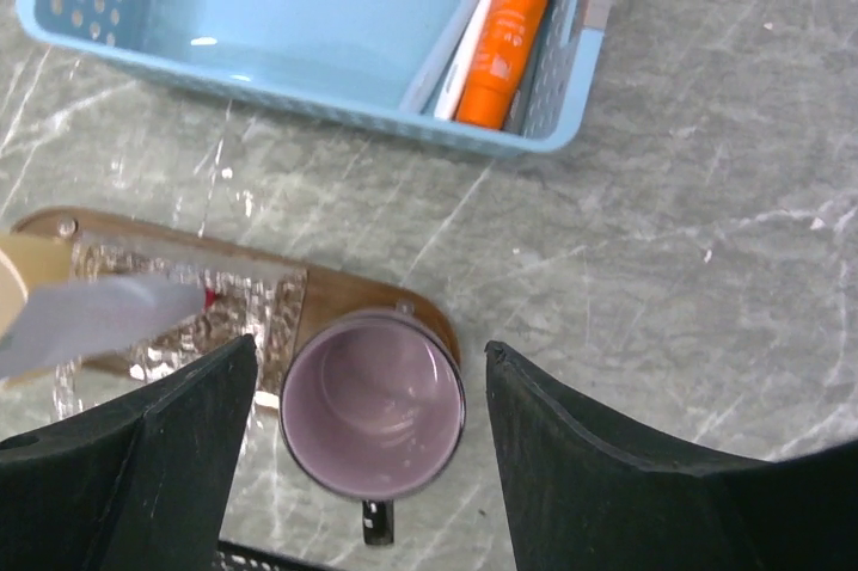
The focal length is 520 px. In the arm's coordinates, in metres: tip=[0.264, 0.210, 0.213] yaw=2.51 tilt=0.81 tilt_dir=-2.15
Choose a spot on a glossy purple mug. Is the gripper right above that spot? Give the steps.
Glossy purple mug: pixel (372, 399)
Where the gripper would land: (387, 312)
Error right in the image ~ -0.015 m
Error up in the image ~ -0.064 m
Image right, in the arm's axes = (cos(yaw), sin(yaw)) = (cos(2.51), sin(2.51)) = (-0.807, 0.590)
Image up, in the arm's axes = (-sin(yaw), cos(yaw)) = (-0.590, -0.807)
Move = error right * image right + error up * image up = -0.015 * (-0.807, 0.590) + (-0.064) * (-0.590, -0.807) = (0.050, 0.043) m
New position = tip + move = (0.264, 0.210) + (0.050, 0.043) = (0.314, 0.253) m
Length of the move = sqrt(0.050**2 + 0.043**2) = 0.066 m
Lined up (within 0.02 m)? 0.066 >= 0.02, so no
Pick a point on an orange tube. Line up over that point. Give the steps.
Orange tube: pixel (506, 32)
Where the gripper would land: (387, 312)
Error right in the image ~ 0.067 m
Error up in the image ~ 0.159 m
Image right, in the arm's axes = (cos(yaw), sin(yaw)) = (cos(2.51), sin(2.51)) = (-0.807, 0.590)
Image up, in the arm's axes = (-sin(yaw), cos(yaw)) = (-0.590, -0.807)
Move = error right * image right + error up * image up = 0.067 * (-0.807, 0.590) + 0.159 * (-0.590, -0.807) = (-0.148, -0.089) m
New position = tip + move = (0.264, 0.210) + (-0.148, -0.089) = (0.116, 0.121) m
Length of the move = sqrt((-0.148)**2 + (-0.089)**2) = 0.173 m
Lined up already (within 0.02 m)? 0.173 >= 0.02, so no
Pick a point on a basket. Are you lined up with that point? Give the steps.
Basket: pixel (111, 29)
Where the gripper would land: (387, 312)
Error right in the image ~ -0.178 m
Error up in the image ~ 0.169 m
Image right, in the arm's axes = (cos(yaw), sin(yaw)) = (cos(2.51), sin(2.51)) = (-0.807, 0.590)
Image up, in the arm's axes = (-sin(yaw), cos(yaw)) = (-0.590, -0.807)
Move = error right * image right + error up * image up = -0.178 * (-0.807, 0.590) + 0.169 * (-0.590, -0.807) = (0.044, -0.241) m
New position = tip + move = (0.264, 0.210) + (0.044, -0.241) = (0.308, -0.031) m
Length of the move = sqrt(0.044**2 + (-0.241)**2) = 0.245 m
Lined up (within 0.02 m)? 0.245 >= 0.02, so no
